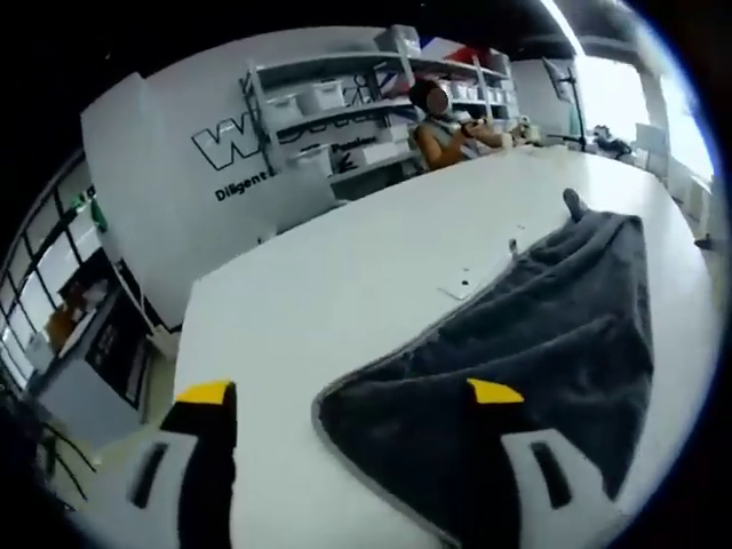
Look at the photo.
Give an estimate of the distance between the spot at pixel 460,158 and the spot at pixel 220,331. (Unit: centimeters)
155
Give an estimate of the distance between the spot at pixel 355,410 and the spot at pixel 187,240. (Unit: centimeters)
225
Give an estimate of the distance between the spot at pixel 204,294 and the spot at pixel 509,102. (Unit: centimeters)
550
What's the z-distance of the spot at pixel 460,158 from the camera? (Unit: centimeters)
132
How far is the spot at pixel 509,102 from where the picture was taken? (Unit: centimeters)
314
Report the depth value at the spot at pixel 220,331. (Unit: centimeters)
39
